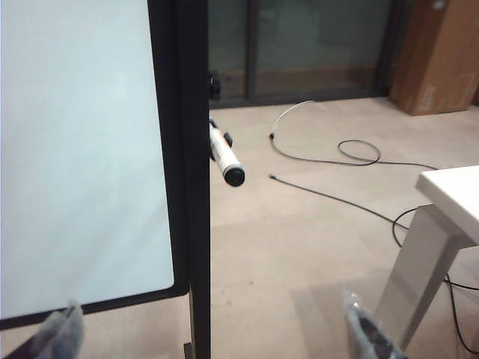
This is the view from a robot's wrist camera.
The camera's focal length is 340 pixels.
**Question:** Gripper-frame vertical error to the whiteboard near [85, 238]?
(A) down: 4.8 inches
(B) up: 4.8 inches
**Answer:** (A)

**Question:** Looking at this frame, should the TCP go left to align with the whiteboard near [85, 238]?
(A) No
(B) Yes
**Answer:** (B)

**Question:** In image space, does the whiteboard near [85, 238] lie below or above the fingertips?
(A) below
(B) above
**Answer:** (B)

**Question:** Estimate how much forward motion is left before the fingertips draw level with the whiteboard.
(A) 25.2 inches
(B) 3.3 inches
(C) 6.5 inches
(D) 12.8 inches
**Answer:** (C)

